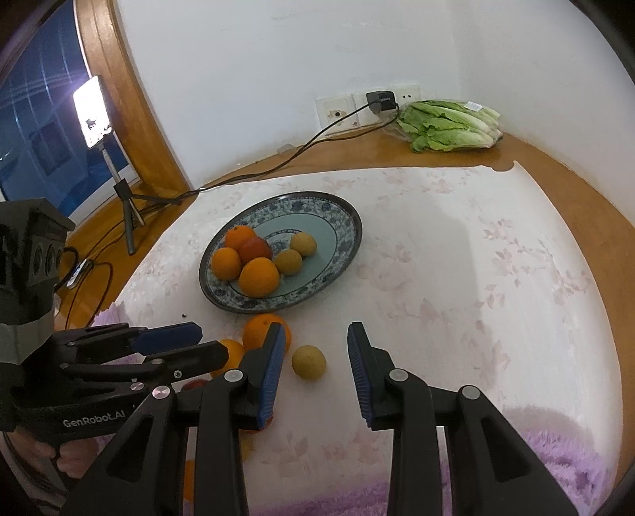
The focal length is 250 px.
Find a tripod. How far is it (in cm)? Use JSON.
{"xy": [131, 214], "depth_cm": 38.9}
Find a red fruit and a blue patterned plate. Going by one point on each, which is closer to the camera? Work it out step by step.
Red fruit: at (256, 248), depth ≈ 22.7 cm
Blue patterned plate: at (318, 214), depth ≈ 27.9 cm
Comparison: 22.7 < 27.9
Closer to the camera: red fruit
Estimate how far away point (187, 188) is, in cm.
48.6
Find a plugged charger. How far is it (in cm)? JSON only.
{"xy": [380, 101], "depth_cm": 40.1}
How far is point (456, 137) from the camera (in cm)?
32.5
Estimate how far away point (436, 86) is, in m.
0.448
